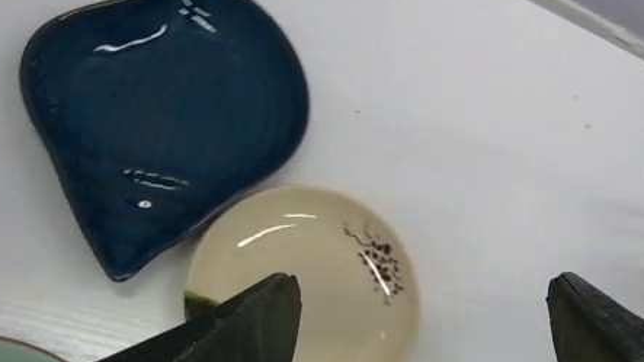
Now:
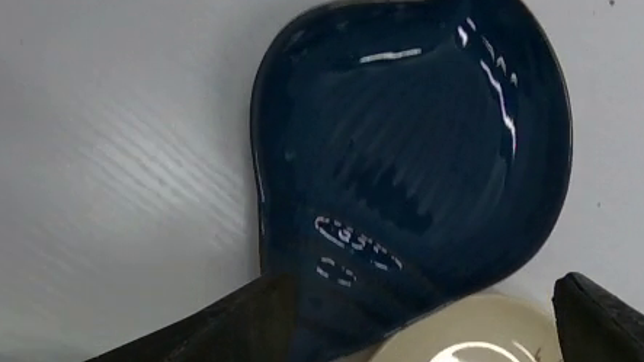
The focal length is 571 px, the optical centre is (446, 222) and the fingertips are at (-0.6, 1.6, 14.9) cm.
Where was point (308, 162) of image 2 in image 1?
[91, 131]
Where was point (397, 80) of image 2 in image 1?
[144, 58]
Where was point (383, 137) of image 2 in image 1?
[147, 101]
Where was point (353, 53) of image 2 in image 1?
[98, 47]
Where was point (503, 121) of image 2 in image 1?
[243, 66]
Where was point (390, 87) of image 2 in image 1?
[140, 65]
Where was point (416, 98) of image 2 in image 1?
[164, 67]
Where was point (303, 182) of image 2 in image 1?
[91, 146]
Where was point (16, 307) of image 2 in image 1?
out of view
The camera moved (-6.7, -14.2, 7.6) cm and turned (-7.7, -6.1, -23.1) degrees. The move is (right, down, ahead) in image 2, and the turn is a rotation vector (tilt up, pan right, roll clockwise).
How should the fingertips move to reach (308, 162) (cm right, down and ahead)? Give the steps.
Same point in image 1: (91, 131)
Lens distortion: small
Corrected for the turn = (91, 131) rotated by (7.7, 6.1, 23.1) degrees = (232, -62)
Disparity in y = -62 − 162 = -224 px
Pixels from centre = -62 − 222 = -284 px
Depth = (focal length × move down − pixels from centre × move ahead) / disparity = (571 × (-14.2) − (-284) × 7.6) / (-224) = (-8108.2 − (-2158.4)) / (-224) = -5949.8 / (-224) = 26.6 cm
Right of the camera = (x − centre x) × depth / focal length = (308 − 446) × 26.6 / 571 = -6.4 cm
Down from the camera = (y − centre y) × depth / focal length = (162 − 222) × 26.6 / 571 = -2.8 cm
Offset = (right, down, depth) − fingertips = (-6.4, -2.8, 26.6) − (-0.6, 1.6, 14.9) = (-5.8, -4.4, 11.7) cm
Would the fingertips close on that exact spot? no
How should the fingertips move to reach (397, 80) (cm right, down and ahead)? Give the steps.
Same point in image 1: (144, 58)
Lens distortion: small
Corrected for the turn = (144, 58) rotated by (7.7, 6.1, 23.1) degrees = (304, -116)
Disparity in y = -116 − 80 = -196 px
Pixels from centre = -116 − 222 = -338 px
Depth = (focal length × move down − pixels from centre × move ahead) / disparity = (571 × (-14.2) − (-338) × 7.6) / (-196) = (-8108.2 − (-2568.8)) / (-196) = -5539.4 / (-196) = 28.3 cm
Right of the camera = (x − centre x) × depth / focal length = (397 − 446) × 28.3 / 571 = -2.4 cm
Down from the camera = (y − centre y) × depth / focal length = (80 − 222) × 28.3 / 571 = -7.0 cm
Offset = (right, down, depth) − fingertips = (-2.4, -7.0, 28.3) − (-0.6, 1.6, 14.9) = (-1.8, -8.6, 13.4) cm
Would the fingertips close on that exact spot? no
